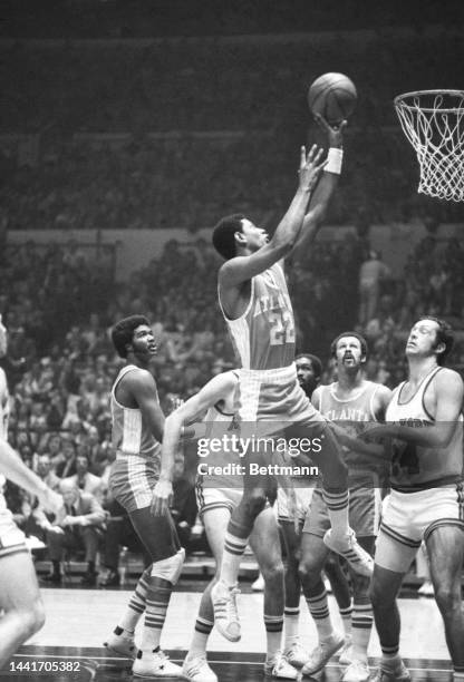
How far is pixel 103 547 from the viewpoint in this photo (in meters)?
12.4

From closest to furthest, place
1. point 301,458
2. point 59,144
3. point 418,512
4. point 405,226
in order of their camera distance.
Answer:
point 418,512
point 301,458
point 405,226
point 59,144

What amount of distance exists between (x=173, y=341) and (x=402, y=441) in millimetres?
11995

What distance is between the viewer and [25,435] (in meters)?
14.6

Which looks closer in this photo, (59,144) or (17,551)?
(17,551)

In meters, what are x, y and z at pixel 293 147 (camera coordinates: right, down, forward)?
(1.18, -3.70, 21.45)

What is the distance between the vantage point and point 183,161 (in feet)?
72.7

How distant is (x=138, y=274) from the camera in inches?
773

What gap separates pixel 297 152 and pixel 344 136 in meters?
1.06

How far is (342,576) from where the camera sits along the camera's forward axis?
760 cm

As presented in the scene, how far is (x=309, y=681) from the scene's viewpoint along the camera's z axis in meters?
6.49

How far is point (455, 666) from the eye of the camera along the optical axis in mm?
5688

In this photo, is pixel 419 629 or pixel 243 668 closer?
pixel 243 668

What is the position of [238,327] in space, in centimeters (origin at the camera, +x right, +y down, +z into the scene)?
(3, -8, 606)

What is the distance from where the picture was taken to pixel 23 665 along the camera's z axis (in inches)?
261

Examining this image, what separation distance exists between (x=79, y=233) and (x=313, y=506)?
14.2 m

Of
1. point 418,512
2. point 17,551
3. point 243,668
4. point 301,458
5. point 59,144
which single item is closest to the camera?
point 17,551

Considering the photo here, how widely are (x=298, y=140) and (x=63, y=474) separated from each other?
10.5 meters

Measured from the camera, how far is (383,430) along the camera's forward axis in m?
6.05

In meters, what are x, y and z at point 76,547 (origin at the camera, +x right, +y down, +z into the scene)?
(-1.73, 2.31, 12.50)

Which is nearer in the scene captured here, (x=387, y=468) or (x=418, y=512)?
(x=418, y=512)

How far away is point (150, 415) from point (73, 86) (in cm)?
1777

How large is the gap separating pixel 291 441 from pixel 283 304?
0.75 meters
